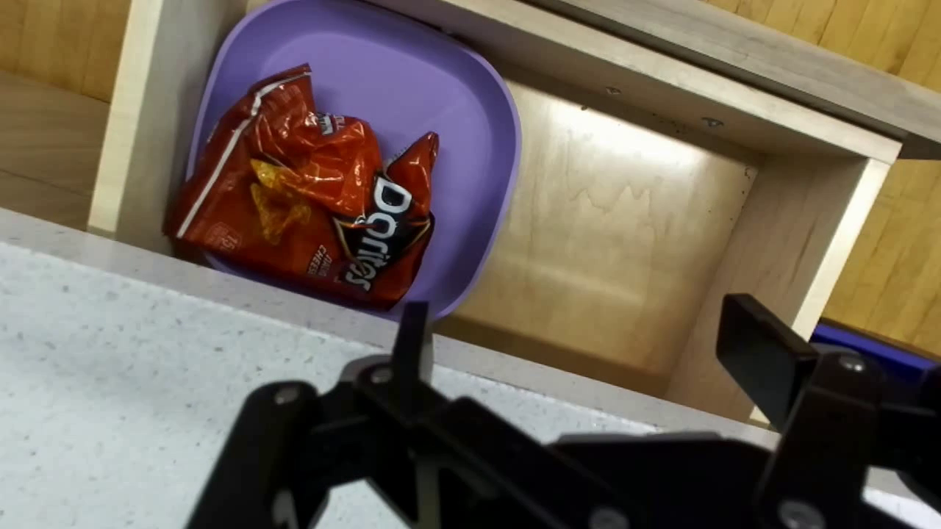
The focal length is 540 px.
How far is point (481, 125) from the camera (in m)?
0.337
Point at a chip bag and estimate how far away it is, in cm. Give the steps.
Position in the image: (295, 204)
Endpoints: (209, 139), (432, 230)
Size in pixels = √((432 - 209)² + (230 - 139)²) = 241 px
Physical size ≈ 13.2 cm
Distance = focal length · physical size / size in pixels = 540 · 13.2 / 241 = 29.6 cm
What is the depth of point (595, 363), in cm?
38.3
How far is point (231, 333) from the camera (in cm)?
20.4
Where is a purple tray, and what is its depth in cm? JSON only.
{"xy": [400, 78], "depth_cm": 32.9}
